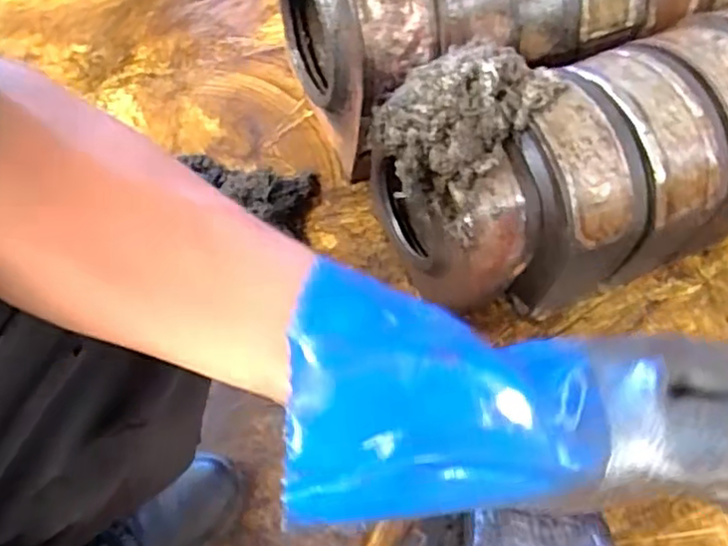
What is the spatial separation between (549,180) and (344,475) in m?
0.526

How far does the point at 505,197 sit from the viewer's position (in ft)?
2.271

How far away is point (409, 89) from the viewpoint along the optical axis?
0.662 m

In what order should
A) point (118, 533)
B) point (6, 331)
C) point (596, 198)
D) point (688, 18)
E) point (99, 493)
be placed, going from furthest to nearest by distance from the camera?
1. point (688, 18)
2. point (596, 198)
3. point (118, 533)
4. point (99, 493)
5. point (6, 331)

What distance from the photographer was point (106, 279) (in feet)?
0.870

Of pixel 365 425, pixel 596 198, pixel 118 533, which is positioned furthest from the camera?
pixel 596 198

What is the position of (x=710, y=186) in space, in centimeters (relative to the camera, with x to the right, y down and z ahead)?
(37.5, -9.6, 74.2)

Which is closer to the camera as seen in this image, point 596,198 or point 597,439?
point 597,439

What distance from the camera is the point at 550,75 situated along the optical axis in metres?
0.710

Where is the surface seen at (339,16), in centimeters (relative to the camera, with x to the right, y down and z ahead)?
(-2.9, -29.8, 74.7)

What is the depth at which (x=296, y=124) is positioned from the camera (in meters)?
0.998

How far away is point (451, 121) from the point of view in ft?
2.138

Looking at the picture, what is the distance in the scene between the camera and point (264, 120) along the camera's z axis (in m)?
0.998

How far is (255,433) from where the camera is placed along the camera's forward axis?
76.9 cm

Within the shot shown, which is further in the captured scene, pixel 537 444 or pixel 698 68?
pixel 698 68

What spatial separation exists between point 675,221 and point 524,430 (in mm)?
588

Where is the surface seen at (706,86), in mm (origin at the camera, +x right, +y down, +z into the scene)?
(378, -208, 745)

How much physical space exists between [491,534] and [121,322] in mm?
296

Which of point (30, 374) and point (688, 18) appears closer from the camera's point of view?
point (30, 374)

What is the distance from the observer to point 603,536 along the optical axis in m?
0.471

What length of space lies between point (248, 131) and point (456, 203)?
17.05 inches

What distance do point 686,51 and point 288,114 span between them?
54.2 cm

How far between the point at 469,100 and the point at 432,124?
42 mm
